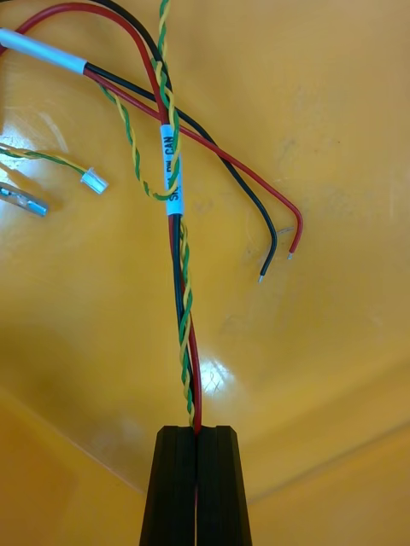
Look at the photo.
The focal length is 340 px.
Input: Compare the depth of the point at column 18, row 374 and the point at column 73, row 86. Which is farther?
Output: point at column 18, row 374
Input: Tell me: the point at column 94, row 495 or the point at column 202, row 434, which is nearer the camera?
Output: point at column 202, row 434
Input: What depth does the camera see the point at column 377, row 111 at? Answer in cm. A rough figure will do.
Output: 11
